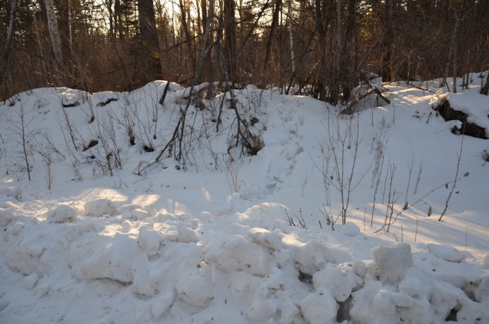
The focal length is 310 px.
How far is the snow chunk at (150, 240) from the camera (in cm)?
267.0
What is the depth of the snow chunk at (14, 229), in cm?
323.6
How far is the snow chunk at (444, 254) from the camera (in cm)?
232.4
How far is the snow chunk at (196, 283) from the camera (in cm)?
228.1
